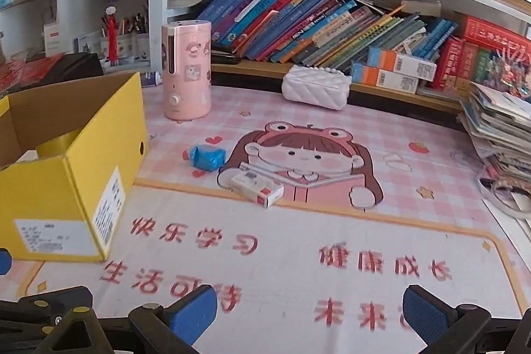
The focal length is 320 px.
* **longest side of the white quilted pouch at 317,88:** 12.4 centimetres
* **farthest of the white quilted pouch at 317,88 and the yellow cardboard box at 63,202:** The white quilted pouch
* **measured depth of the pink cylinder appliance at 187,71:** 44.0 centimetres
